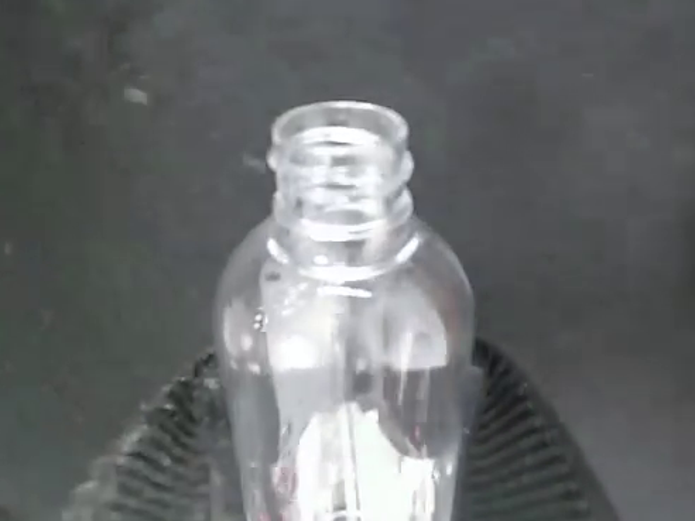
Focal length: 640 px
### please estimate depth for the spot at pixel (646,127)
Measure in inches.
5.2 inches.

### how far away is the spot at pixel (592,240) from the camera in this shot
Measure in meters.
0.147 meters.

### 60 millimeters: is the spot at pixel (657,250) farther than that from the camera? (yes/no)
Yes.

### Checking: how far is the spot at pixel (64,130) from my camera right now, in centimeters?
14.5 centimeters.

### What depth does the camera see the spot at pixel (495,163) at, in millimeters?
140 millimeters.

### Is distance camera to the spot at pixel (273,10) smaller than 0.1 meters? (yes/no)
No.

